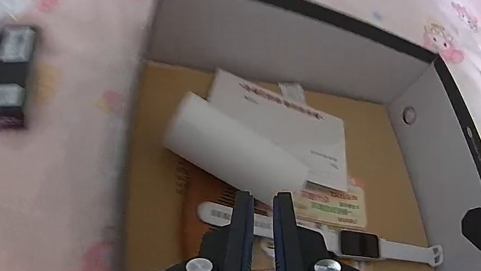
What is the longest dimension of the white roll at (x=206, y=136)? [mm] Digits only.
=> 96
will need to grip the white roll at (x=206, y=136), how wide is it
[mm] Digits only.
=> 39
Give me the depth of the white watch strap at (x=217, y=215). [mm] Digits only.
=> 221
